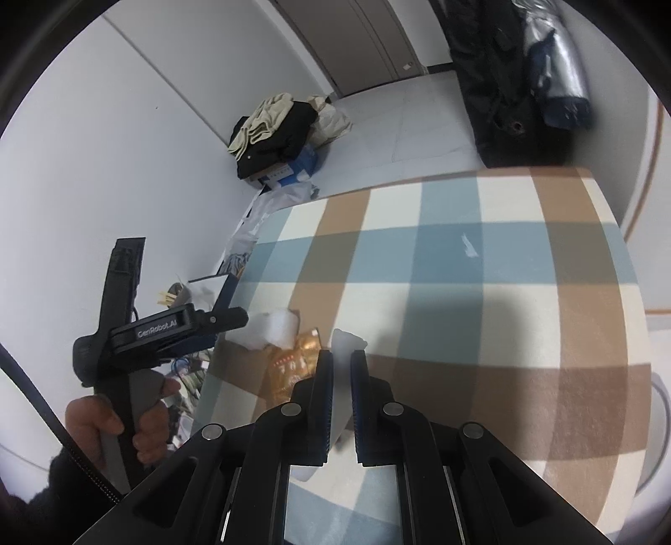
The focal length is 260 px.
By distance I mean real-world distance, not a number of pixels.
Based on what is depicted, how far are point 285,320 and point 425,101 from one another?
5.484 feet

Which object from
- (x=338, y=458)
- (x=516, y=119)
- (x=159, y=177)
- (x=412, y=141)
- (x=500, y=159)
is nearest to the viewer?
(x=338, y=458)

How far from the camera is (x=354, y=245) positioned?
0.863 ft

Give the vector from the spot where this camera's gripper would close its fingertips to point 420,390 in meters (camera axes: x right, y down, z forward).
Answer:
(0.054, 0.034, 0.038)

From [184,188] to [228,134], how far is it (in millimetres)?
430

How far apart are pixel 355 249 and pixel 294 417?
203 mm

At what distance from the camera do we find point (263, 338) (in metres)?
0.24

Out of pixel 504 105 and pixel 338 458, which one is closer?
pixel 338 458

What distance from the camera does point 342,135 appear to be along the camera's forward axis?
4.635 ft

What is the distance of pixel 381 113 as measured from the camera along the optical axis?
1375 mm

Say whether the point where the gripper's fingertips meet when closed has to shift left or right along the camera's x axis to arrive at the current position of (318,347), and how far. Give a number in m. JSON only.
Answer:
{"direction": "left", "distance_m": 0.022}

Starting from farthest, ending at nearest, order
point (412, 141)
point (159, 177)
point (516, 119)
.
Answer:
point (412, 141) → point (159, 177) → point (516, 119)

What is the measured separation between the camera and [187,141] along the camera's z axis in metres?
0.90

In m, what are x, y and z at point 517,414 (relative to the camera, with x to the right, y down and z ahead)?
(0.113, 0.080, 0.125)

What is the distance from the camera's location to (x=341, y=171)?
1.17 metres

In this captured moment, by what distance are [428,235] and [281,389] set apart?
0.19 m

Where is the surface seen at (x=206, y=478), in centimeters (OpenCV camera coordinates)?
(-3.5, 4.9, 4.7)

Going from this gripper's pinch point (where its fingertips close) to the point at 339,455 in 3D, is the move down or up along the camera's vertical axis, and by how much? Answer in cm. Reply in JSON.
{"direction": "down", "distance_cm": 8.8}

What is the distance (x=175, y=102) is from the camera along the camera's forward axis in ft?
2.57

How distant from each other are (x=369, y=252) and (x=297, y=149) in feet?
3.31

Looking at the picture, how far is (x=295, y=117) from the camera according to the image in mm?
1012

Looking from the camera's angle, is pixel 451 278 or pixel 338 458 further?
pixel 451 278

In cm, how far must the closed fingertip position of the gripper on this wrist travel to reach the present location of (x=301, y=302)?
14.0

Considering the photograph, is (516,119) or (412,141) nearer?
(516,119)

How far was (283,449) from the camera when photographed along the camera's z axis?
0.213ft

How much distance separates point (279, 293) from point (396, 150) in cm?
107.8

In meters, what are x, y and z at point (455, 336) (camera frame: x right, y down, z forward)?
(0.082, 0.033, 0.173)
